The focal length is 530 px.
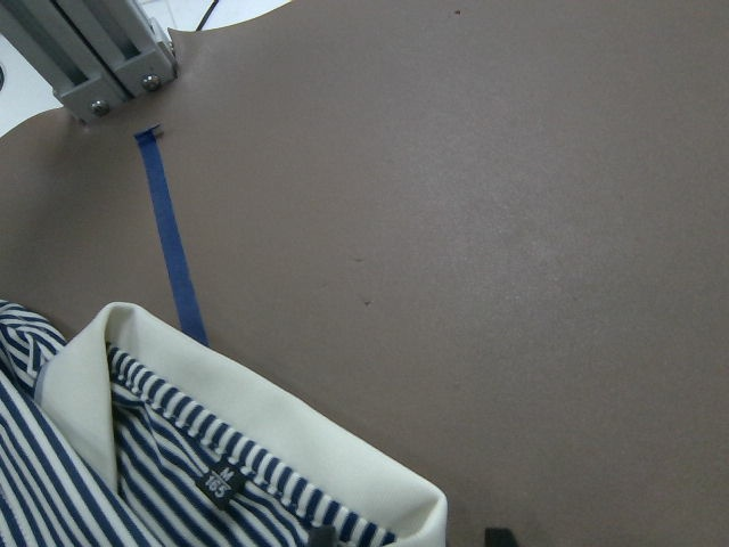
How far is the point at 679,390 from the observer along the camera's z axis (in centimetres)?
17.7

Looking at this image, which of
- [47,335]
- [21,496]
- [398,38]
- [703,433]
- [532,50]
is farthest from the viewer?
[398,38]

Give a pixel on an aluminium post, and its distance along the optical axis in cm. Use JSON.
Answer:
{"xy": [104, 58], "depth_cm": 28.5}

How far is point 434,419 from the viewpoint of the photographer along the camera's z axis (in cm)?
19.1

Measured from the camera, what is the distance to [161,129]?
11.70 inches

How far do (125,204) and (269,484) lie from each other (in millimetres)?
173

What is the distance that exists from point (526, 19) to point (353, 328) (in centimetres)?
18.9

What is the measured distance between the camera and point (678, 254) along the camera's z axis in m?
0.199

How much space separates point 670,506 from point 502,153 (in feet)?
0.498

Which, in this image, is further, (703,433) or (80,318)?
(80,318)

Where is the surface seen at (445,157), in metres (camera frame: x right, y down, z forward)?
(0.037, -0.053, 0.246)

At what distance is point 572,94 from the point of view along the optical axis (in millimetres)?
246

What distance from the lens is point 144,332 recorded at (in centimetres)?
21.6

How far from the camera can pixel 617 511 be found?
6.49 inches

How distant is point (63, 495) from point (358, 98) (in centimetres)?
21.9

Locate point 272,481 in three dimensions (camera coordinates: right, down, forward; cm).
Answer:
(-3.2, 7.3, 18.3)

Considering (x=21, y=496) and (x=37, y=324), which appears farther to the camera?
(x=37, y=324)

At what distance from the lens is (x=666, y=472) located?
0.167 m
